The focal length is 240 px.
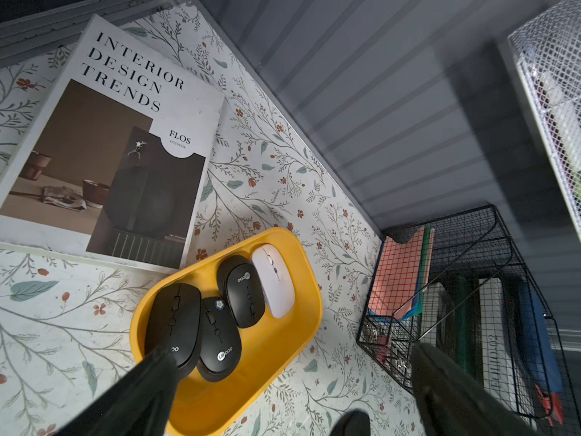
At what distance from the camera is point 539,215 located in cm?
49.1

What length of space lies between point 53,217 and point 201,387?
0.799 feet

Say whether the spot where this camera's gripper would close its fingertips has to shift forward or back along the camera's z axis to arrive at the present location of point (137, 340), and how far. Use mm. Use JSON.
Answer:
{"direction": "forward", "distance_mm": 137}

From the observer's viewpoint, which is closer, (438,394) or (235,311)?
(438,394)

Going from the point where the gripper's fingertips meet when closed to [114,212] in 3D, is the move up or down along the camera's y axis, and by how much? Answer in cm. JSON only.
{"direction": "up", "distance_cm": 5.6}

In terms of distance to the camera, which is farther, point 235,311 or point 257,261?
point 257,261

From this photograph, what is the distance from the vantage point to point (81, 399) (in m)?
0.247

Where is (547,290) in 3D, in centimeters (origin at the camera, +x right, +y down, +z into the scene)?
(63.7, 16.8, 60.1)

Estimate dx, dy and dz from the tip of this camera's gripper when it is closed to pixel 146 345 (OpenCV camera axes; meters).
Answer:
(-0.157, 0.080, 0.172)

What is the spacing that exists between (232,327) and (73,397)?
0.165m

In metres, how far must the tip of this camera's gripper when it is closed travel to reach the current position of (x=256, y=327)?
0.309

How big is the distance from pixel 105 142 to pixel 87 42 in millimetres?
118

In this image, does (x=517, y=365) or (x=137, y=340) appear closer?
(x=137, y=340)

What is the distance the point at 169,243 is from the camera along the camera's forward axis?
11.57 inches

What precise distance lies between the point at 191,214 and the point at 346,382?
0.412 metres

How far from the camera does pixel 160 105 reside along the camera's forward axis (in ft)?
1.070

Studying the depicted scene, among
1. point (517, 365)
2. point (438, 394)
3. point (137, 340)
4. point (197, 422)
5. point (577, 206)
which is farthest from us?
point (517, 365)

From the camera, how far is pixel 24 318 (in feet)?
0.775

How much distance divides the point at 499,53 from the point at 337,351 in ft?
1.741

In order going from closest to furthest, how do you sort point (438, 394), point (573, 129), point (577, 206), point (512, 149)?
point (438, 394), point (573, 129), point (577, 206), point (512, 149)

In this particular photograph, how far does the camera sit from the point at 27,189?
230mm

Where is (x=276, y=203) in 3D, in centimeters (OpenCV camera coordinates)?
(-2.7, -2.5, 46.4)

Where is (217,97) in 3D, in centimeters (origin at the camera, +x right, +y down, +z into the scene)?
(-11.4, -17.6, 38.2)

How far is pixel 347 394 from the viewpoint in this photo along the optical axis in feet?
1.523

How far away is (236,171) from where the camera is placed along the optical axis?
426mm

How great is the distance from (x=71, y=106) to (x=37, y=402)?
0.911 ft

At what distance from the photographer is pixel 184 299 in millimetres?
294
